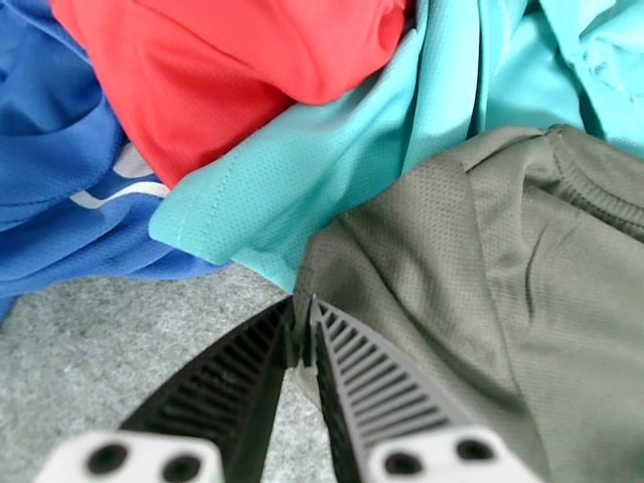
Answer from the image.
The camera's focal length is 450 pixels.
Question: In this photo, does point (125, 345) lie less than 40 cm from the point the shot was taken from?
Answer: yes

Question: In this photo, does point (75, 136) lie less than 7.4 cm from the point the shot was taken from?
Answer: no

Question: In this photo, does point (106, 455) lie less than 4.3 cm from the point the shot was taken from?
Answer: no

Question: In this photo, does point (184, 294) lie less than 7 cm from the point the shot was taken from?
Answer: no

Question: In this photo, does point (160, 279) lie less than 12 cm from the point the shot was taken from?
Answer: no

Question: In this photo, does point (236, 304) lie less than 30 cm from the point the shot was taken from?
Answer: yes

